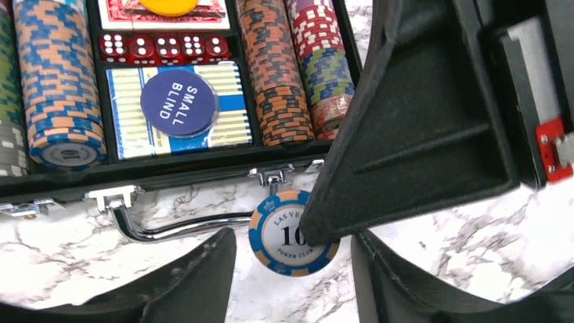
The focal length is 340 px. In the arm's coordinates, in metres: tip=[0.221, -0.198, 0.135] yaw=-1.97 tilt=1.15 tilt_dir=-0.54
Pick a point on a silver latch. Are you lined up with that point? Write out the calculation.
Silver latch: pixel (26, 211)
Where the gripper would land if lowered straight down: (295, 235)
Gap right in the image ~ -0.138 m
Gap up in the image ~ 0.020 m
Image right, in the arm's axes = (cos(yaw), sin(yaw)) = (cos(-1.97), sin(-1.97)) = (-0.389, -0.921)
Image up, in the arm's axes = (-sin(yaw), cos(yaw)) = (0.921, -0.389)
Move = gap right * image right + gap up * image up = -0.138 * (-0.389, -0.921) + 0.020 * (0.921, -0.389) = (0.072, 0.119) m
Goal = tip + move = (0.221, -0.198) + (0.072, 0.119) = (0.293, -0.079) m
Distance to move = sqrt(0.072**2 + 0.119**2) = 0.139 m
Lined up (within 0.02 m)? 0.139 >= 0.02, so no
